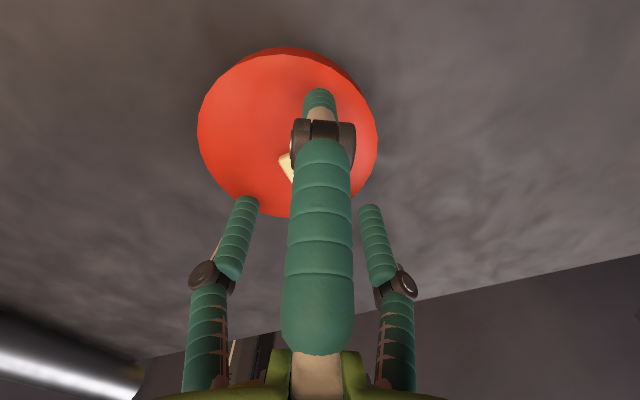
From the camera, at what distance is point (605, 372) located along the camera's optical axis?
3.600ft

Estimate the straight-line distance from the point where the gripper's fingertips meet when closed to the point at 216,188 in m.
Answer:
0.075

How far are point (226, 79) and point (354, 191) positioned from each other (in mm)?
85

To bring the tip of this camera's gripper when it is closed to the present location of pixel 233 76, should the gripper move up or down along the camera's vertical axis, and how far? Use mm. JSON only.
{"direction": "up", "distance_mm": 47}

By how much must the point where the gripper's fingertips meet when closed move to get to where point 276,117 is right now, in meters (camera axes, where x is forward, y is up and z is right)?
(-0.015, 0.032, -0.016)

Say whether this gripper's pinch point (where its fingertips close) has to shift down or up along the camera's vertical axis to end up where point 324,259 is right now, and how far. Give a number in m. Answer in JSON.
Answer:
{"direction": "down", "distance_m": 0.016}

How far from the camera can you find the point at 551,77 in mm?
126

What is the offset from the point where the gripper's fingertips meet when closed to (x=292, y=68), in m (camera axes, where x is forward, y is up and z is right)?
(-0.027, 0.049, -0.007)

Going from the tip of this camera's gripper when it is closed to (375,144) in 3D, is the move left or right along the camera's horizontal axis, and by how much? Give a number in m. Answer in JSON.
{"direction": "right", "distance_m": 0.032}

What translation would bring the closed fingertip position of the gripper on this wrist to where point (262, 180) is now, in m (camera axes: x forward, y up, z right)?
(0.007, 0.005, -0.027)

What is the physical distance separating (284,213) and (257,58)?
0.083 metres

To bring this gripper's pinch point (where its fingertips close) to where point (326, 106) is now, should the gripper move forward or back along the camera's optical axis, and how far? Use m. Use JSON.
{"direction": "back", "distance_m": 0.041}

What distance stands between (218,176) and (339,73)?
8.1 cm

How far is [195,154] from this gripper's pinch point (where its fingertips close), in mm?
77

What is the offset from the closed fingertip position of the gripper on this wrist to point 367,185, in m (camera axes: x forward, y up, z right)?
(0.037, 0.004, 0.036)

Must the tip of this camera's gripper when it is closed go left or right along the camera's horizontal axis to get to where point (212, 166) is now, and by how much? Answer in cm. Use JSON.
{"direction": "left", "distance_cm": 5.3}

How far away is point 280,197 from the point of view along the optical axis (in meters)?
0.145

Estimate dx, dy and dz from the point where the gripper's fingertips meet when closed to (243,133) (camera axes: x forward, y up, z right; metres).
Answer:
(-0.010, 0.026, -0.032)

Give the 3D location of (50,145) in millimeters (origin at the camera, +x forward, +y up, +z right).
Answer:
(148, 32, -158)

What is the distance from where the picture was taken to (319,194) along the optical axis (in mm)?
52
